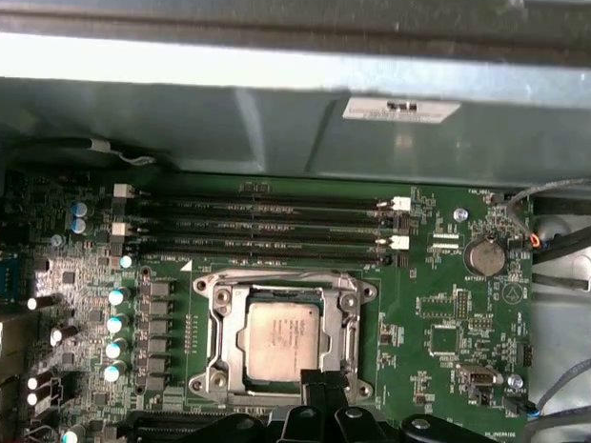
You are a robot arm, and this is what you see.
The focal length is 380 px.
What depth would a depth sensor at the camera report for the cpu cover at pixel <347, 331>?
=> Around 0.207 metres
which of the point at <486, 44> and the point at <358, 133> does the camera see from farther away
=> The point at <358, 133>
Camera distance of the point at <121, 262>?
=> Around 0.204 metres
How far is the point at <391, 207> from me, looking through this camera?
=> Around 0.204 metres
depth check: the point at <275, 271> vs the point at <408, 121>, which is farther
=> The point at <275, 271>
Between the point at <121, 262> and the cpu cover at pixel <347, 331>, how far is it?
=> Around 0.129 metres
